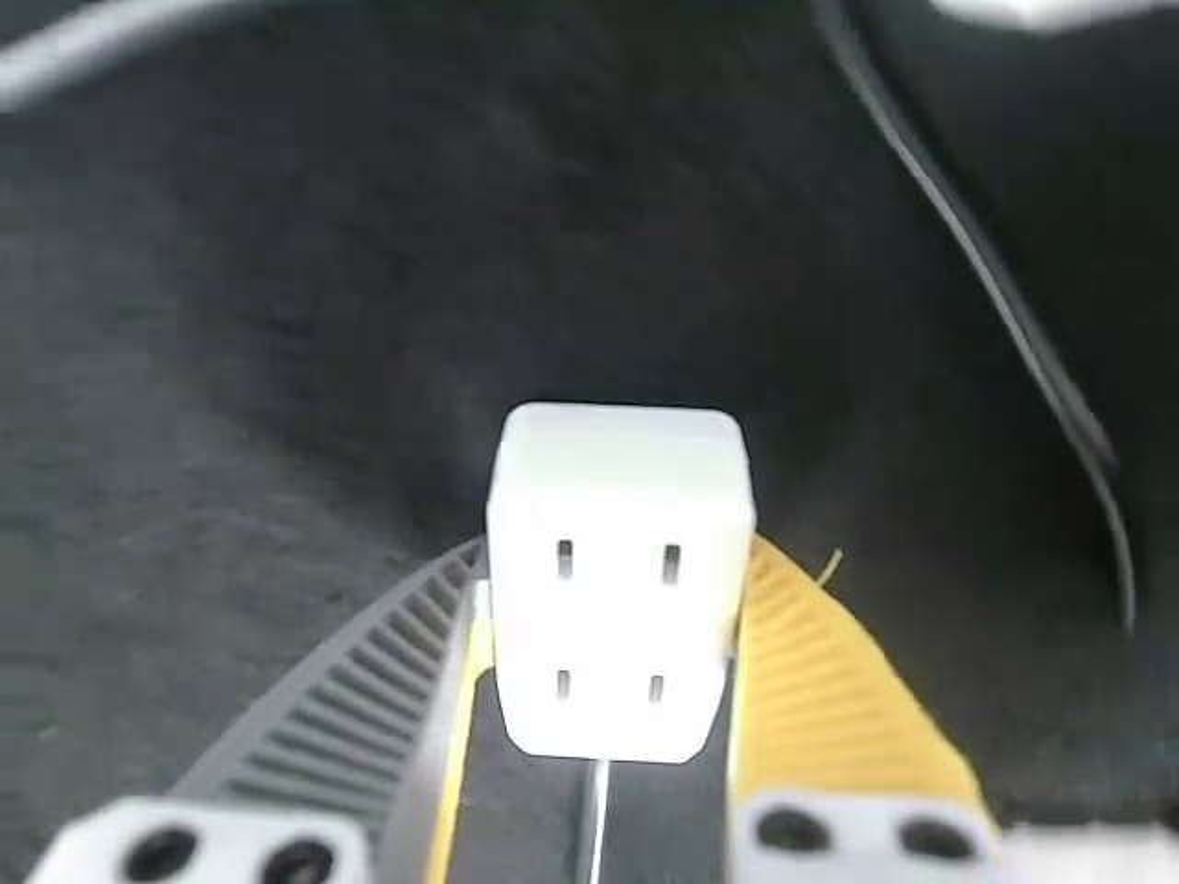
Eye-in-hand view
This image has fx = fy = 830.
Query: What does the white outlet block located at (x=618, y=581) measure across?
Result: 0.032 metres.
